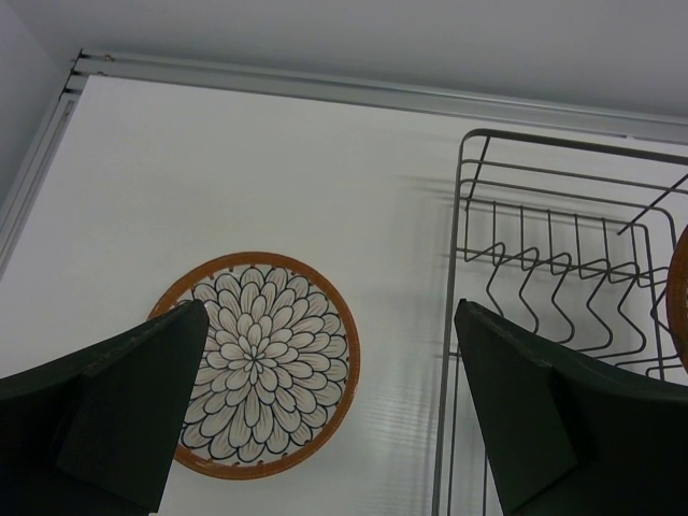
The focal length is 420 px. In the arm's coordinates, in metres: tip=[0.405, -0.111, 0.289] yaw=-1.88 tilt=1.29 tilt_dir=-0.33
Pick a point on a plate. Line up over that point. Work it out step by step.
Plate: at (277, 371)
Where the gripper would land: (324, 394)
Error right in the picture ~ -0.045 m
Error up in the picture ~ 0.022 m
Picture right, in the arm's axes = (cos(yaw), sin(yaw)) = (cos(-1.88), sin(-1.88)) = (-0.304, -0.953)
Picture up, in the arm's axes = (-sin(yaw), cos(yaw)) = (0.953, -0.304)
Move = error right * picture right + error up * picture up = -0.045 * (-0.304, -0.953) + 0.022 * (0.953, -0.304) = (0.035, 0.036) m
Goal = tip + move = (0.405, -0.111) + (0.035, 0.036) = (0.440, -0.075) m
Length of the move = sqrt(0.035**2 + 0.036**2) = 0.050 m
Lined up before moving (within 0.02 m)? 0.050 >= 0.02, so no
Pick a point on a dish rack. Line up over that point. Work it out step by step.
Dish rack: at (570, 285)
Where the gripper would land: (324, 394)
Error right in the picture ~ 0.263 m
Error up in the picture ~ 0.110 m
Picture right, in the arm's axes = (cos(yaw), sin(yaw)) = (cos(-1.88), sin(-1.88)) = (-0.304, -0.953)
Picture up, in the arm's axes = (-sin(yaw), cos(yaw)) = (0.953, -0.304)
Move = error right * picture right + error up * picture up = 0.263 * (-0.304, -0.953) + 0.110 * (0.953, -0.304) = (0.025, -0.284) m
Goal = tip + move = (0.405, -0.111) + (0.025, -0.284) = (0.430, -0.395) m
Length of the move = sqrt(0.025**2 + (-0.284)**2) = 0.285 m
Lined up before moving (within 0.02 m)? 0.285 >= 0.02, so no
